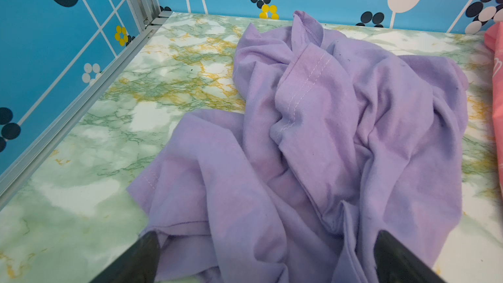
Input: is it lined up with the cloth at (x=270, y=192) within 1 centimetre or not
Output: No
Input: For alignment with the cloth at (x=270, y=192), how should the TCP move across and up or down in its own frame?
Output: Right 0.006 metres; down 0.031 metres
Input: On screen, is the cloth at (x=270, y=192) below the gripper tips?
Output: No
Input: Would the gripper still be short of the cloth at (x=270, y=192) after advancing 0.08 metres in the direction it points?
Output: No
